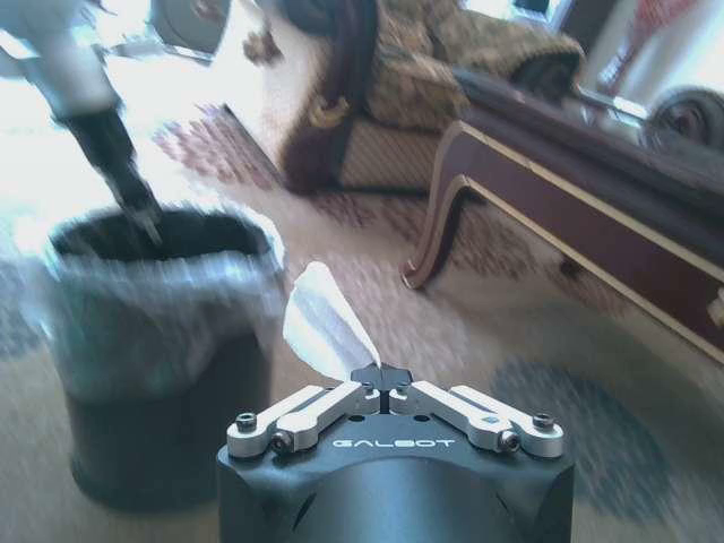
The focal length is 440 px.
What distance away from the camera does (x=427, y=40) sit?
171.0 centimetres

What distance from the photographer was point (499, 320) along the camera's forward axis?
1114 millimetres

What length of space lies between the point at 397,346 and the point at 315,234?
1.450 feet

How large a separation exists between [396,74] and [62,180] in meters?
0.916

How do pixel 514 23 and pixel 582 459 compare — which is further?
pixel 514 23

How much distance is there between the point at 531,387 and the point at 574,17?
256.4 cm

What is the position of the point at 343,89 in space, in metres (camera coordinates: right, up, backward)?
(-0.037, 0.517, -1.239)

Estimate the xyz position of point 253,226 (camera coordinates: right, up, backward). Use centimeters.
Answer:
(-11.8, 5.5, -51.1)

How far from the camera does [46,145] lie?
118.6cm

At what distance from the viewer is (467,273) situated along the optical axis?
128.6 centimetres

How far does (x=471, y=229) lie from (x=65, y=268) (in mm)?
1417

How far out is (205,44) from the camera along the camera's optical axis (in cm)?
252.5

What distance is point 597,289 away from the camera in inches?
57.67

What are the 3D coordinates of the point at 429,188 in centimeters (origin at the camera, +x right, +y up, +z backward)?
(27.0, 31.9, -164.6)

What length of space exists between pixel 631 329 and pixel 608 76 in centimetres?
190.5

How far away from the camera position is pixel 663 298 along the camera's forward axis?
637 mm

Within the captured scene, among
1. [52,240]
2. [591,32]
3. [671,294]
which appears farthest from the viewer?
[591,32]

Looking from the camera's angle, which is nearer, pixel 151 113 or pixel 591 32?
pixel 151 113

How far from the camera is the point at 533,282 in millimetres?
1364

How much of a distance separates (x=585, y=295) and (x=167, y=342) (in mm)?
1359

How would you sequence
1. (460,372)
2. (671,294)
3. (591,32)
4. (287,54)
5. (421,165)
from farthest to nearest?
(591,32) > (421,165) > (287,54) > (460,372) > (671,294)

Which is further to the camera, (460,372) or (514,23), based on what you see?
(514,23)

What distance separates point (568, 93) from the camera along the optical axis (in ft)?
5.408
